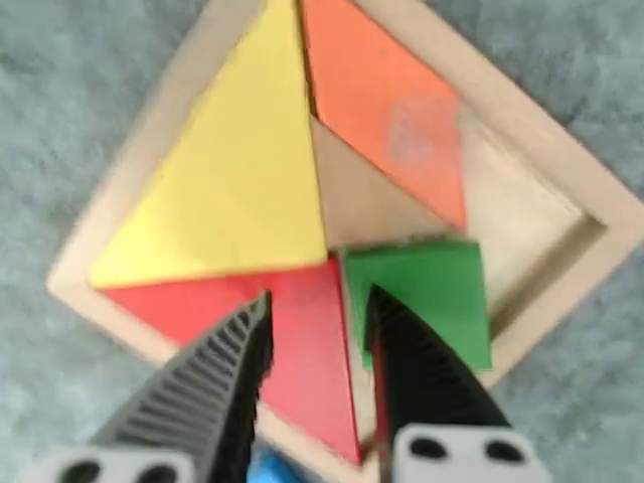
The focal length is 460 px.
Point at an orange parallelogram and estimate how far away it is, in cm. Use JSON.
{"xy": [387, 111], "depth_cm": 10.6}
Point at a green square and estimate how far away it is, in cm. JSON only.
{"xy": [423, 293], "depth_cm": 12.1}
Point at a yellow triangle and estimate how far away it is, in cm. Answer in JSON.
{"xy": [236, 191], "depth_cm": 11.9}
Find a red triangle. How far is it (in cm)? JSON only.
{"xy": [307, 347], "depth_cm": 13.5}
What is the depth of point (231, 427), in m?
0.087
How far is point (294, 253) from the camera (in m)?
0.125
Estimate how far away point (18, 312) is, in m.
0.147
